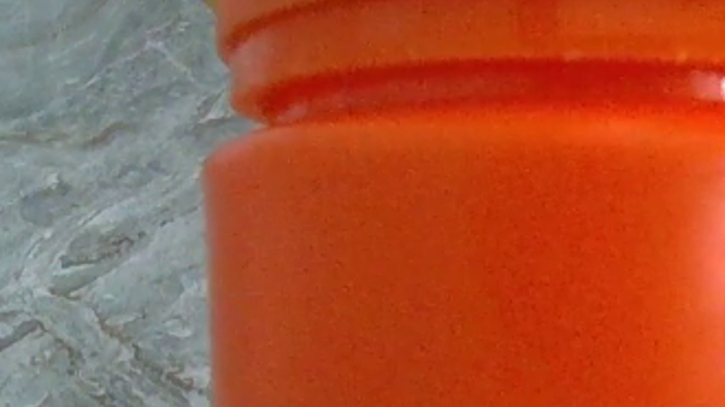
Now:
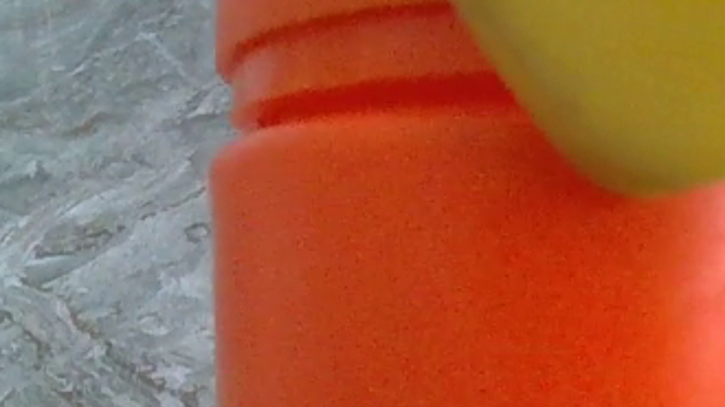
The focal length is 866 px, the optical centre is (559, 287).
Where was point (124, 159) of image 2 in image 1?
[140, 167]
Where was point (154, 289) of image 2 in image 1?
[177, 292]
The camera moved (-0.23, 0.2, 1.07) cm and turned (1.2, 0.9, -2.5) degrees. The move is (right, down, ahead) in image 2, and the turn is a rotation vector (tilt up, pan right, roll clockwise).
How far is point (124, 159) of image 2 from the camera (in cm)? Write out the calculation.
Same point in image 1: (140, 167)
Lens distortion: small
With the camera's turn undone = (140, 167) rotated by (-1.2, -0.9, 2.5) degrees = (130, 166)
Shift in y = 166 - 159 = 7 px, too small to triangulate
Depth: about 43.1 cm
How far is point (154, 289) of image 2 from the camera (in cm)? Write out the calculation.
Same point in image 1: (177, 292)
Lens distortion: small
With the camera's turn undone = (177, 292) rotated by (-1.2, -0.9, 2.5) degrees = (160, 293)
Shift in x = 160 - 154 = 6 px, too small to triangulate
Depth: about 38.4 cm
